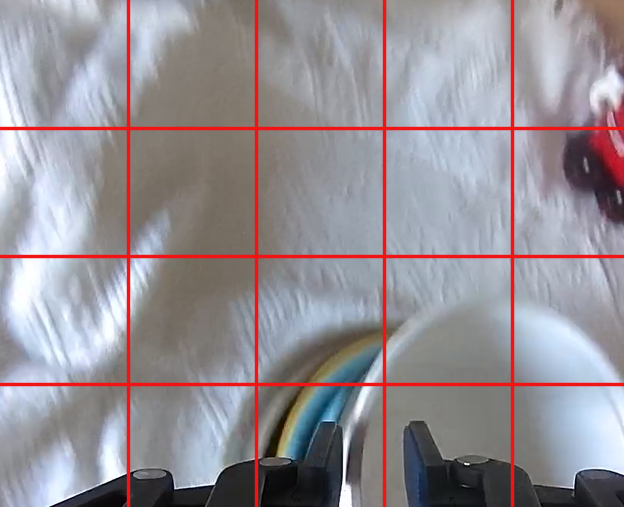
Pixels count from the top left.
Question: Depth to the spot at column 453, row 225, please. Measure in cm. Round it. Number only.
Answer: 40

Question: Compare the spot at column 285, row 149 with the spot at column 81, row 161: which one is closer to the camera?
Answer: spot at column 81, row 161

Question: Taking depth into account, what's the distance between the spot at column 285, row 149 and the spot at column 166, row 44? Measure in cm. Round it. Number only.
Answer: 10

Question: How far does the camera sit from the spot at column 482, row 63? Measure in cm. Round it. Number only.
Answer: 42

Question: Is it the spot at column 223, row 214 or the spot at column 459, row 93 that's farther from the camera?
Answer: spot at column 459, row 93

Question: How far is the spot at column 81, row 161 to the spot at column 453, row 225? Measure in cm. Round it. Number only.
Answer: 25

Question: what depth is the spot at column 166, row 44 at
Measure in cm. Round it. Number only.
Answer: 30

